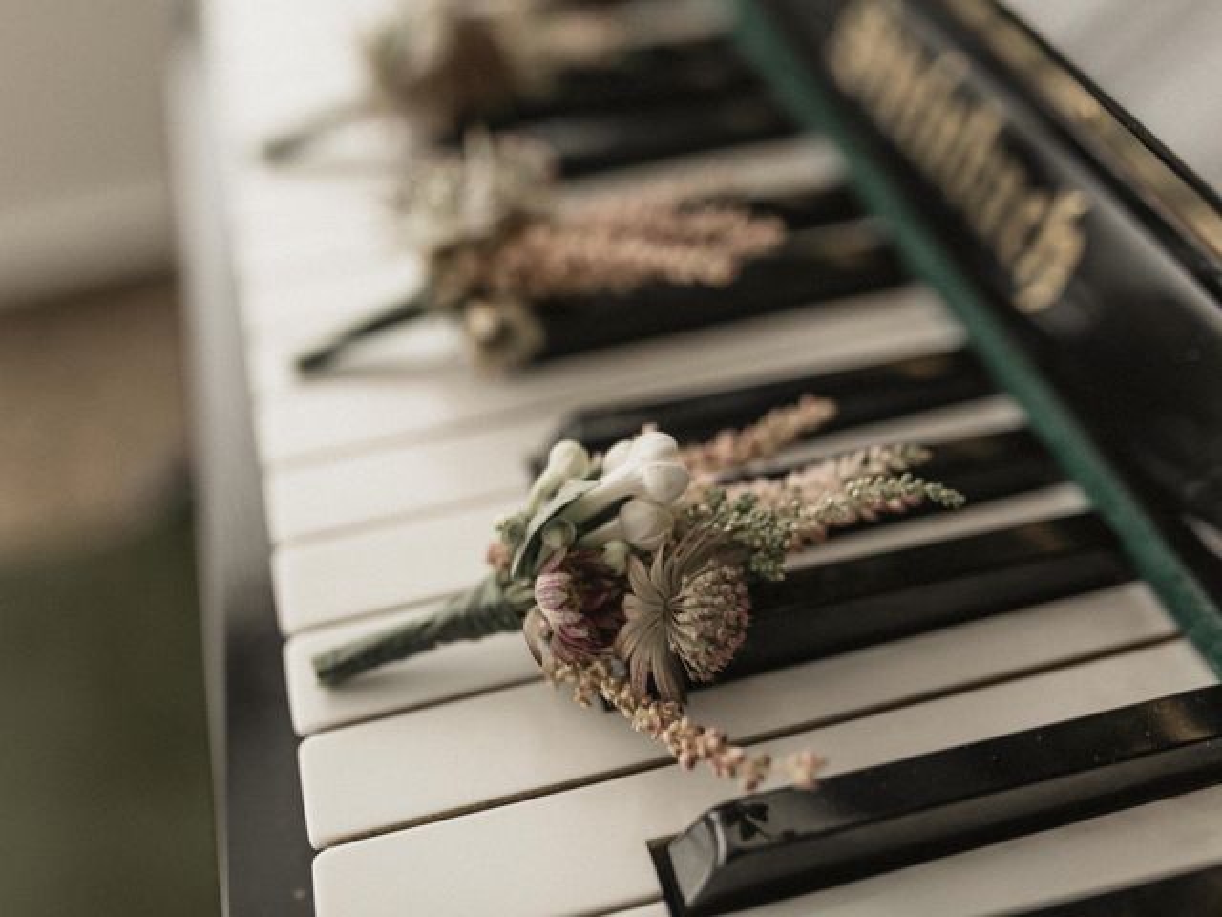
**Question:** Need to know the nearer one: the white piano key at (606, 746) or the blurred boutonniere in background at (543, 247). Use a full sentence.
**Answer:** Of the white piano key at (606, 746) and the blurred boutonniere in background at (543, 247), nearest the camera position is the white piano key.

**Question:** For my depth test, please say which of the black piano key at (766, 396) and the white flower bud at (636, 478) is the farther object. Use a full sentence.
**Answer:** When the black piano key at (766, 396) and the white flower bud at (636, 478) are compared by camera distance, the farther is the black piano key.

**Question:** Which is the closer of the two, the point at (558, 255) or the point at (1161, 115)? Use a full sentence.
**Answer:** From the camera's viewpoint, the closer of the point at (558, 255) and the point at (1161, 115) is the point at (1161, 115).

